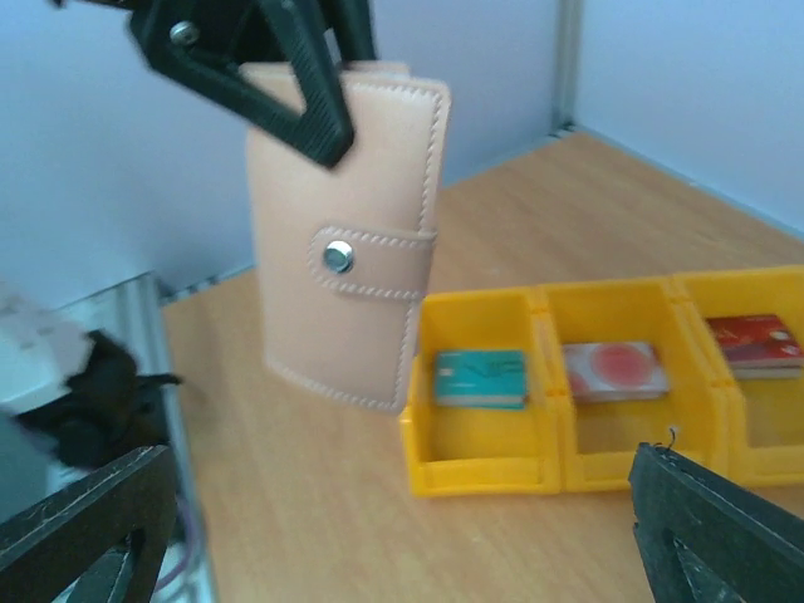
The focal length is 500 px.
Which of the two, the yellow tray near 741,427 or the card holder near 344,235, is closer to the fingers of the gripper?

The card holder

